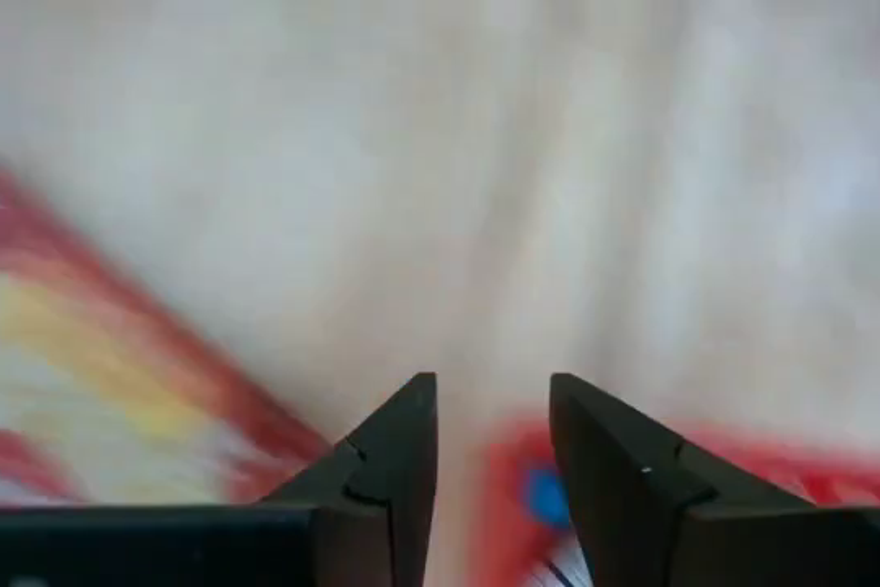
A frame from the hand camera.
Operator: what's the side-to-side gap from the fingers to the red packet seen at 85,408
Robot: Left 10.6 cm.
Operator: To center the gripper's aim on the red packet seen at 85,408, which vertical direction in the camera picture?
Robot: Down.
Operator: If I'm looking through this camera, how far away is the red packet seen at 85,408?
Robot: 14.1 cm.
